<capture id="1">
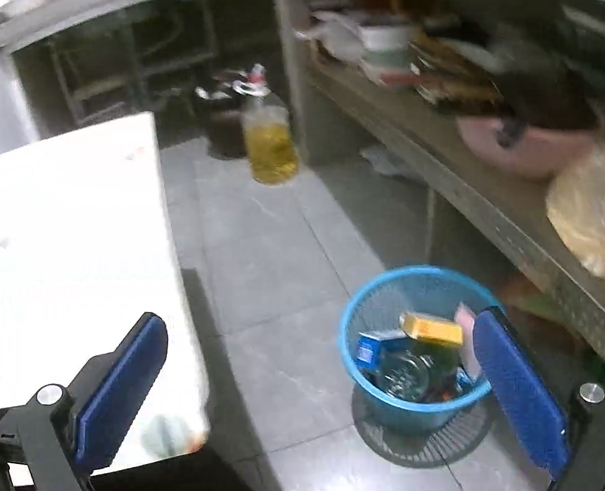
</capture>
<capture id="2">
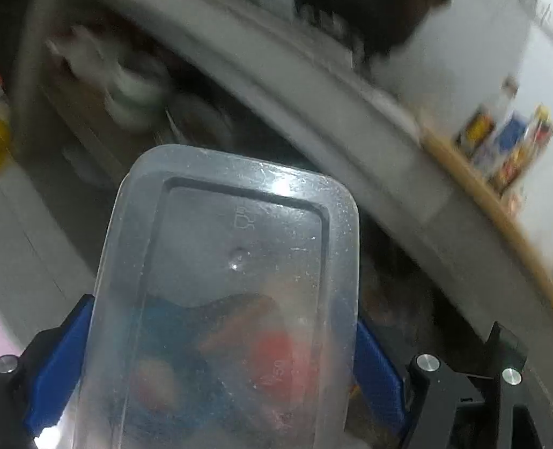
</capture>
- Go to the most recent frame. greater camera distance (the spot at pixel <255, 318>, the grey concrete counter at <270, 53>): The grey concrete counter at <270, 53>.
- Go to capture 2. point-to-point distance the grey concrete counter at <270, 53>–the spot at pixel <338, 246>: 32 cm.
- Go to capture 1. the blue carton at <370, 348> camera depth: 51 cm.
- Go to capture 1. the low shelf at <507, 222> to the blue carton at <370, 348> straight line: 25 cm.
